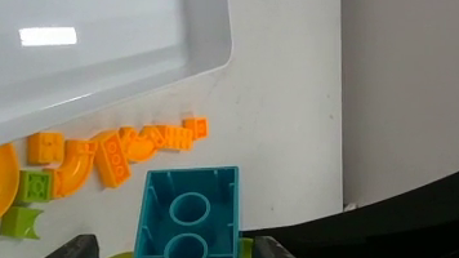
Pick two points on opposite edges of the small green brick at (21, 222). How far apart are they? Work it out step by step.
Physical span ≈ 1.6 cm
Edges: (2, 219), (34, 224)
Span in pixels = √((34 − 2)² + (224 − 219)²) = 32 px
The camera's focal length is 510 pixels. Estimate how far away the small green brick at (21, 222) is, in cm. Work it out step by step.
Depth = focal length × physical span ÷ span in pixels = 510 × 1.6 ÷ 32 = 25.5 cm
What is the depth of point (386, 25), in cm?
65.2
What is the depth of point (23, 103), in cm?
25.6
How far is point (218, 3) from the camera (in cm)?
34.7
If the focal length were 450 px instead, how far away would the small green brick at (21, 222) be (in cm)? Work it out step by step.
Depth = focal length × physical span ÷ span in pixels = 450 × 1.6 ÷ 32 = 22.5 cm
